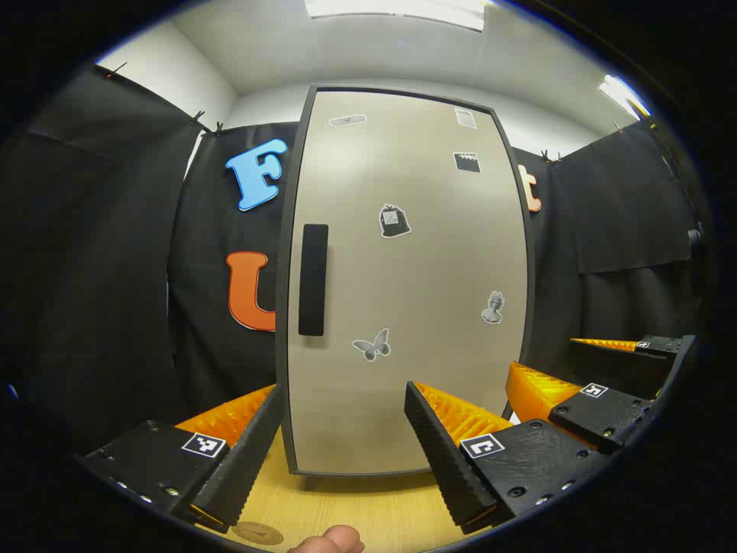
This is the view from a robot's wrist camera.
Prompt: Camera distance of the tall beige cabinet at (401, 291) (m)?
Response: 0.307

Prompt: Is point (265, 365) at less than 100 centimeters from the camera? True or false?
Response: True.

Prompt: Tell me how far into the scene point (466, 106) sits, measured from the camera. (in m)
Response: 0.345

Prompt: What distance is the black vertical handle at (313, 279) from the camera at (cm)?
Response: 27.9

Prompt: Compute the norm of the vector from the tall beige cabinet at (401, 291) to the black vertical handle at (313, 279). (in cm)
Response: 11.1

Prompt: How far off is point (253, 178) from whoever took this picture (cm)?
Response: 77.5

